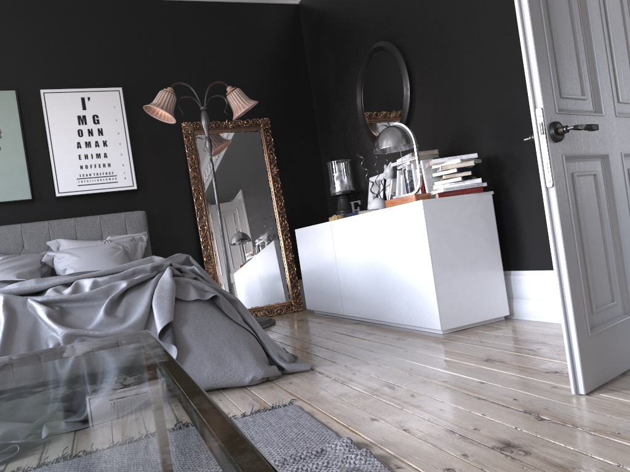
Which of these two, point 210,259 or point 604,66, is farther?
point 210,259

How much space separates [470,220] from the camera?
3590mm

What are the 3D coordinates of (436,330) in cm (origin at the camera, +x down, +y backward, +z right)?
(56, -361, 80)

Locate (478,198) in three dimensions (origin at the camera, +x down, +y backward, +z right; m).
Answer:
(-0.32, -3.62, 1.09)

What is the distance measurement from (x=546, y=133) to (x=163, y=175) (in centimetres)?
446

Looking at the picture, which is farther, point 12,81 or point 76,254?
point 12,81

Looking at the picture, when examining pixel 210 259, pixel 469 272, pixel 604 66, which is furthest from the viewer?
pixel 210 259

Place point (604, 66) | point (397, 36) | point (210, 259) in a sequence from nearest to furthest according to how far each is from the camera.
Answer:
point (604, 66)
point (397, 36)
point (210, 259)

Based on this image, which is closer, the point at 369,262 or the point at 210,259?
the point at 369,262

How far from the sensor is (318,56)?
6.09 meters

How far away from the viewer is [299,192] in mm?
6295

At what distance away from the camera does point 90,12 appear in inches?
218

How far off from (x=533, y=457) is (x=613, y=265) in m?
1.07

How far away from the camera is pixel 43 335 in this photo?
2.79 m

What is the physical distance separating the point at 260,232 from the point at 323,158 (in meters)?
1.19

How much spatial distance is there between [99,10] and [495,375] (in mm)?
5280

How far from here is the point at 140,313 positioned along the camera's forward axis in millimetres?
2891

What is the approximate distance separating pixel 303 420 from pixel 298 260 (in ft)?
13.4

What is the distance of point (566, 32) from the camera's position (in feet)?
7.24

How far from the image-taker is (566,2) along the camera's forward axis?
223cm

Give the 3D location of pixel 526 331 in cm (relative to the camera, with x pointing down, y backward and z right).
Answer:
(51, -327, 127)

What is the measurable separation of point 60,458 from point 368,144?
16.7 ft

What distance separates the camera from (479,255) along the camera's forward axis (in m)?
3.60
